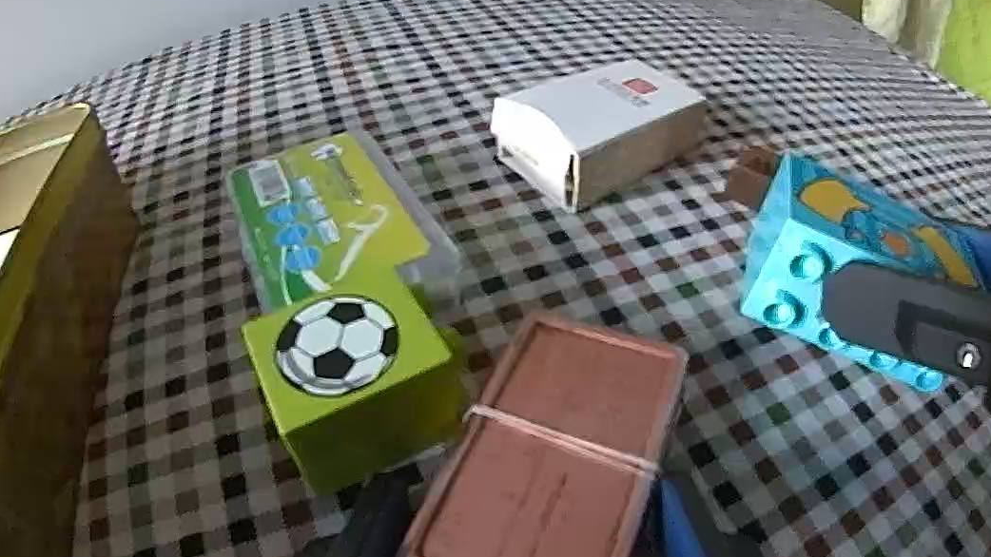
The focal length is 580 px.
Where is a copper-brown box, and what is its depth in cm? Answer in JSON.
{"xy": [522, 531], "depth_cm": 10.4}
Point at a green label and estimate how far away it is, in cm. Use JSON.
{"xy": [320, 214], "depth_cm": 14.7}
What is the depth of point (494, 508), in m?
0.107
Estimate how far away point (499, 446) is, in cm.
11.6
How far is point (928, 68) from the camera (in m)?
0.361
